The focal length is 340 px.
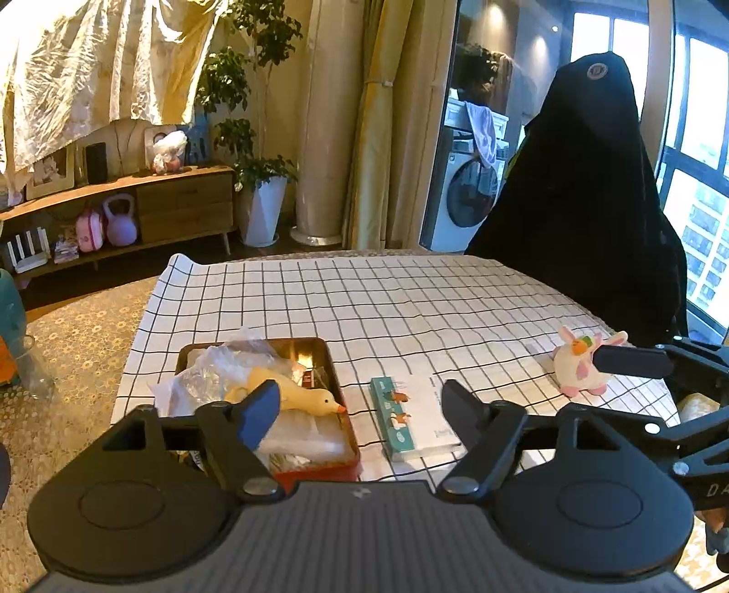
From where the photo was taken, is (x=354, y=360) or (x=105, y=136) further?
(x=105, y=136)

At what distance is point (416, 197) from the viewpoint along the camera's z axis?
5.794 ft

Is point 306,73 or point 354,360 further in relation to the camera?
point 306,73

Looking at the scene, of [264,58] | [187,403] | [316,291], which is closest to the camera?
[187,403]

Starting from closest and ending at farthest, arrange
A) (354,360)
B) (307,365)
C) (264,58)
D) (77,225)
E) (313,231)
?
(307,365)
(354,360)
(77,225)
(264,58)
(313,231)

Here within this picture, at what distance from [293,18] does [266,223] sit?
1201mm

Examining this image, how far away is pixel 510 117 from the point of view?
195.9 cm

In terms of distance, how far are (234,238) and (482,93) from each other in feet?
6.576

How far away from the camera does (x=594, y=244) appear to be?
2.416 ft

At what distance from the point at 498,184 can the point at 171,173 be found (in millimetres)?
2017

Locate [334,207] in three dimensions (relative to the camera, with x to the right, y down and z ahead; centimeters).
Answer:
(-14.7, -53.8, 186.2)

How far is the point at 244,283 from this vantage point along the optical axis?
24.32 inches

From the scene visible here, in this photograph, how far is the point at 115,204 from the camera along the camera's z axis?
128.5 cm

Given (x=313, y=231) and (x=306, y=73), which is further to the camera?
(x=313, y=231)

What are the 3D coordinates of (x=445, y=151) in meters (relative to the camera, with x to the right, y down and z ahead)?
(0.482, -0.858, 1.742)

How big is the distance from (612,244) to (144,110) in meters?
1.981

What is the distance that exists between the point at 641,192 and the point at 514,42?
7.850 feet

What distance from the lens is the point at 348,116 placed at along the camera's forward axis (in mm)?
1589

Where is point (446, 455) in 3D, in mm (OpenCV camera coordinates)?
(96, 170, 347)

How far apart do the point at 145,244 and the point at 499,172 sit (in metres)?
2.195

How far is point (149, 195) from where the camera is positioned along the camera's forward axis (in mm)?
1330

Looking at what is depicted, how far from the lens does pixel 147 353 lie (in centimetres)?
42.0

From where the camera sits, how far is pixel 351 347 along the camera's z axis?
19.60 inches
